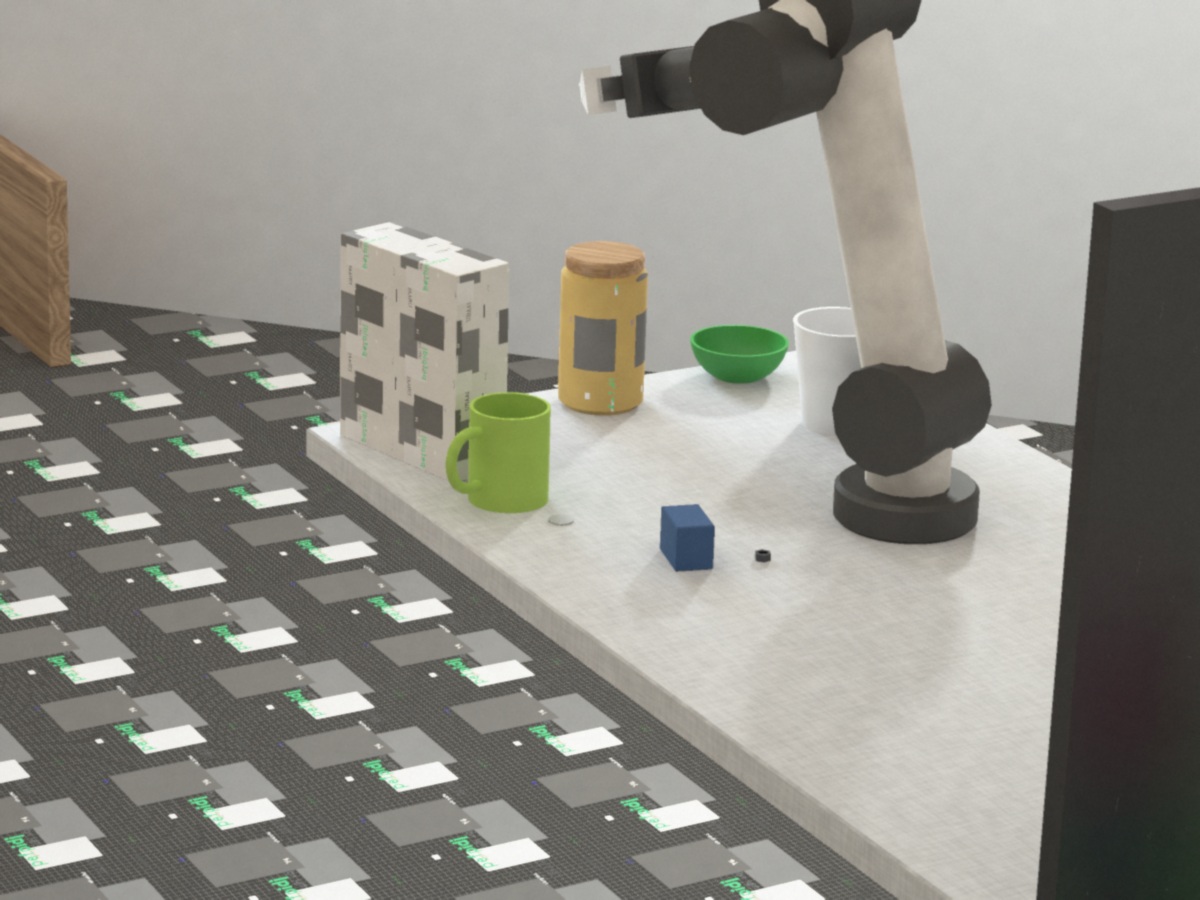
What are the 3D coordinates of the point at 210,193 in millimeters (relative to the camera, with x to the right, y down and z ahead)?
(-704, -464, 6335)

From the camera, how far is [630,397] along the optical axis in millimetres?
3306

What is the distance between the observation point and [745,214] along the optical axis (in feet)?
19.838

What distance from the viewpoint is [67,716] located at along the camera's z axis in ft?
15.658

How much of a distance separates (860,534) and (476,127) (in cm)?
320.1

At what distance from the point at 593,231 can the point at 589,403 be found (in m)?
2.862

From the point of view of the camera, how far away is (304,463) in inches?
224.90

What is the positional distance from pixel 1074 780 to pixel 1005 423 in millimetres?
3772

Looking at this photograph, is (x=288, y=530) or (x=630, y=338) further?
(x=288, y=530)

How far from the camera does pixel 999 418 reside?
6.019 m

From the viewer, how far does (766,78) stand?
9.498 feet

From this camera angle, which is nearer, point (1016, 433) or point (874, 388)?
point (874, 388)

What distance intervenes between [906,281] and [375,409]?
1.697ft

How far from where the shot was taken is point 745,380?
11.129 ft

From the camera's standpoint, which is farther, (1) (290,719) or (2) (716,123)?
(1) (290,719)

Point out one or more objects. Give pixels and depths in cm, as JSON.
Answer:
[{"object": "mug", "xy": [505, 453], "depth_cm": 304.3}, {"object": "block", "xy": [687, 537], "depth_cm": 293.8}]

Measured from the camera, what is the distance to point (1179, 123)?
18.936 ft

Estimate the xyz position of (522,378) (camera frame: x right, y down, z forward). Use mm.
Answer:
(-136, -125, 6140)
